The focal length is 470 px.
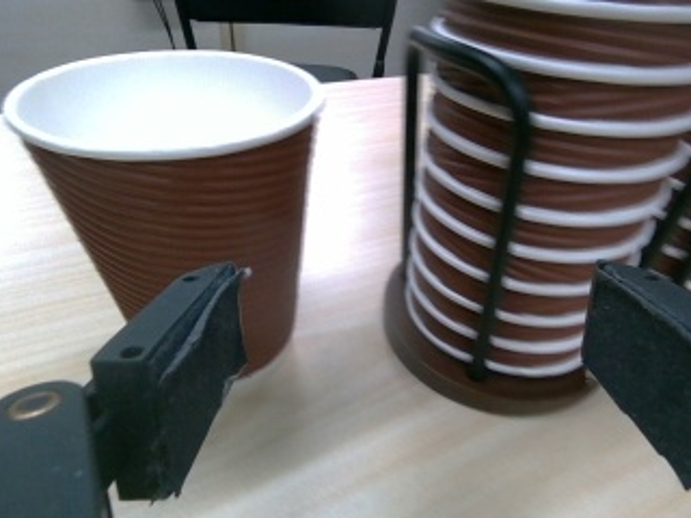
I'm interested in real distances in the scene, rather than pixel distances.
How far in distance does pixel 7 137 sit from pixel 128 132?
0.872ft

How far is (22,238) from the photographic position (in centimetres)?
26.8

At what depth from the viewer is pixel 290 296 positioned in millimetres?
192

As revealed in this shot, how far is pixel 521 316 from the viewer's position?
6.48 inches

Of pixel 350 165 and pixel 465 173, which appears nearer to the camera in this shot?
pixel 465 173

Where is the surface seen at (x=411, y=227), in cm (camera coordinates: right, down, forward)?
(3.0, -1.4, 21.0)

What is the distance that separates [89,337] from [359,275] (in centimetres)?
13.0

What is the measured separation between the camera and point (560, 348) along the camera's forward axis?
17.6 cm

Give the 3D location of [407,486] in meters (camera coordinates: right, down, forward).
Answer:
(0.022, 0.079, 0.161)

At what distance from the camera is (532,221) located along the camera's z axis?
142mm

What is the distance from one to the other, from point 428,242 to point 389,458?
8.1 centimetres

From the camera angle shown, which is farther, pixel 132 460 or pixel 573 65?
pixel 573 65

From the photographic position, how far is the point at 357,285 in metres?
0.245

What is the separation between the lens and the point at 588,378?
0.614ft

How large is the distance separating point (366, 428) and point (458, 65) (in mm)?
131

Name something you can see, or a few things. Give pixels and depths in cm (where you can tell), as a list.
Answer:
- single cup [169, 195]: 13.1 cm
- black wire holder [508, 216]

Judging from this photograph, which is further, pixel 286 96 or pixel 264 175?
pixel 286 96

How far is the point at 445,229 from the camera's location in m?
0.167
